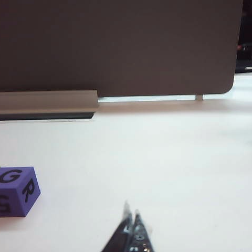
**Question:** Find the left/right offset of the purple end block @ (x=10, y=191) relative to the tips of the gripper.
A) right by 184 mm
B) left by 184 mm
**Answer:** B) left by 184 mm

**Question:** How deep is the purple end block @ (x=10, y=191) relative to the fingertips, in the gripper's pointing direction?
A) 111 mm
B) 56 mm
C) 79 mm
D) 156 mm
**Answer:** D) 156 mm

